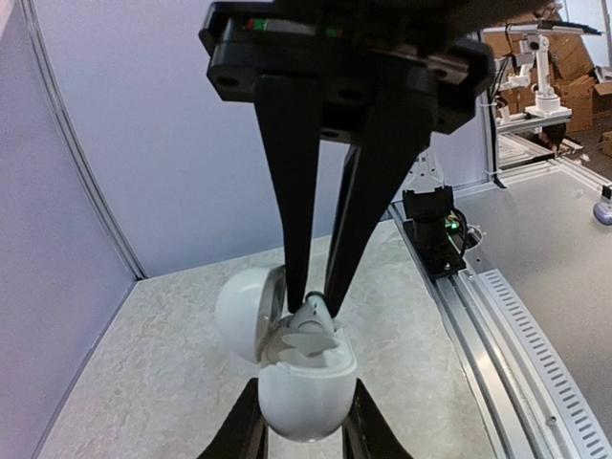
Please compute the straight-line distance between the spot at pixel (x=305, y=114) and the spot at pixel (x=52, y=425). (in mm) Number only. 713
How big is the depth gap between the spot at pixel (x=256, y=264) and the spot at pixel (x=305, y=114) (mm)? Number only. 646
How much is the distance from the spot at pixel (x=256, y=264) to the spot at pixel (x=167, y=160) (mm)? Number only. 338
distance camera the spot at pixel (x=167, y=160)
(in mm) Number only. 745
